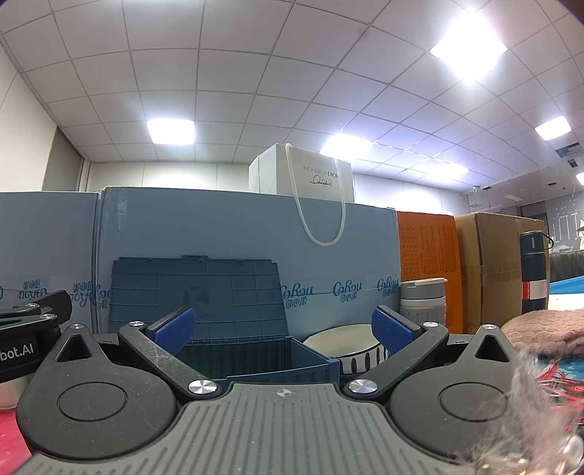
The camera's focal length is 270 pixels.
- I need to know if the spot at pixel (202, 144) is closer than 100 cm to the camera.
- No
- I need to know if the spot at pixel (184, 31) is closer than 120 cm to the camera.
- No
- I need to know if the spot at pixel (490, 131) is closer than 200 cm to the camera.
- No
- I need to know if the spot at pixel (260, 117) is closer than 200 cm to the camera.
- No
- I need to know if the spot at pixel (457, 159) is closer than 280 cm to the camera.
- No
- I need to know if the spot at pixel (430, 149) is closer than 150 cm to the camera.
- No
